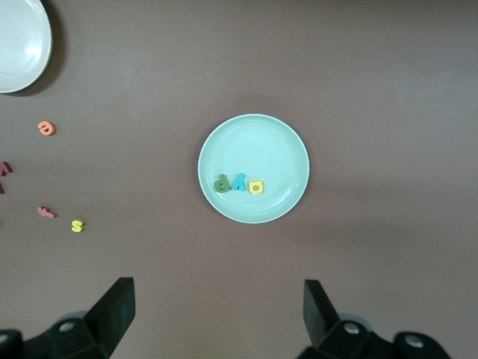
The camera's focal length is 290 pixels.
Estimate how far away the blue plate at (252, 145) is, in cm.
51.9
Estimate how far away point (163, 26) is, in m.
0.493
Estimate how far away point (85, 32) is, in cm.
49.9
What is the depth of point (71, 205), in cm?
56.9
